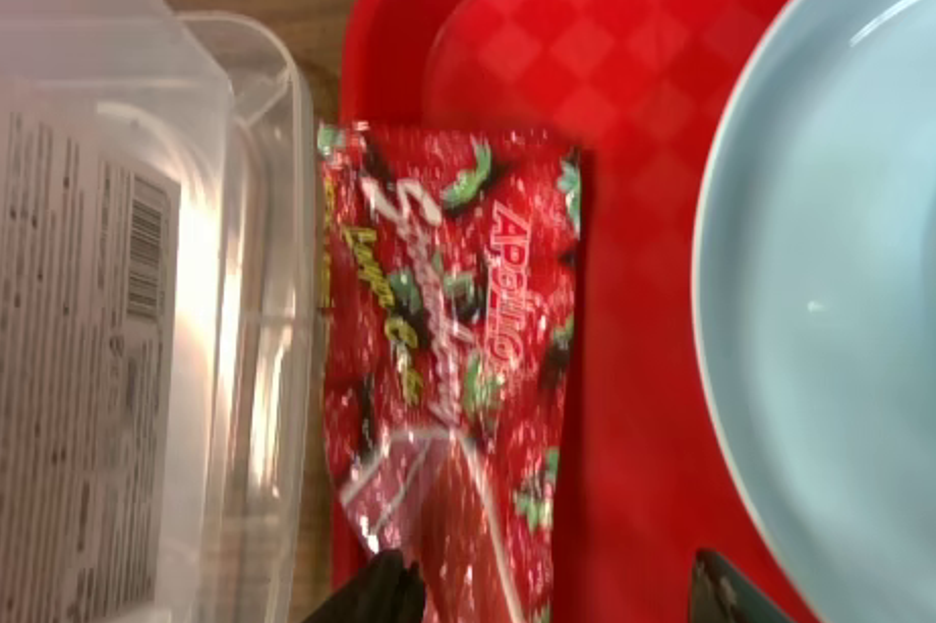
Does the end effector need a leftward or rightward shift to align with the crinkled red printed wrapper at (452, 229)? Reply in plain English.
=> The crinkled red printed wrapper at (452, 229)? left.
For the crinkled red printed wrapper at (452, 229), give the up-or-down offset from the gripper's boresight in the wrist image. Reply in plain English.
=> Should be 3.3 cm up.
